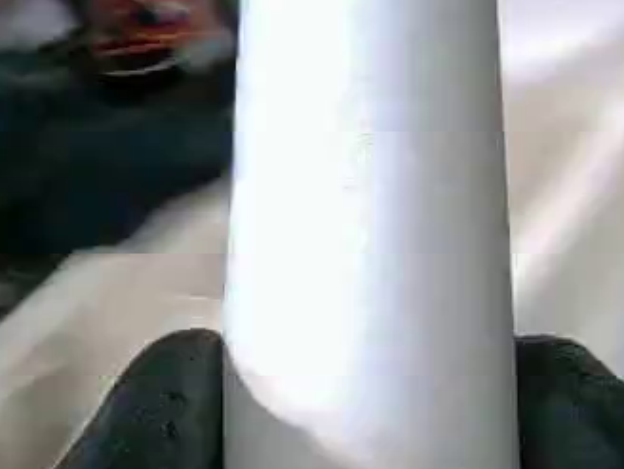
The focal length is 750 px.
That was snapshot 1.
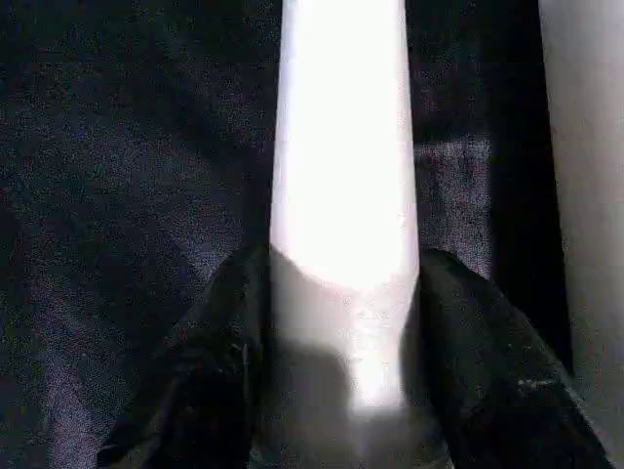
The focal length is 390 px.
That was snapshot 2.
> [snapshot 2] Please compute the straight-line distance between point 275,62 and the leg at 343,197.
8.4 centimetres
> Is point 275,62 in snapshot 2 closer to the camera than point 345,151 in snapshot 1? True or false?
false
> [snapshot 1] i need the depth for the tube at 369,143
9.3 centimetres
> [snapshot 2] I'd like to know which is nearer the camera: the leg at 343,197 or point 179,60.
the leg at 343,197
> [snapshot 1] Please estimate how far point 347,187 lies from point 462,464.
3.5 centimetres
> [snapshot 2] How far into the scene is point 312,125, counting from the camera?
9.9 centimetres
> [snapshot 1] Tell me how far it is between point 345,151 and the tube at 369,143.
0.3 centimetres
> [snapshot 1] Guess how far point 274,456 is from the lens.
8.2 centimetres
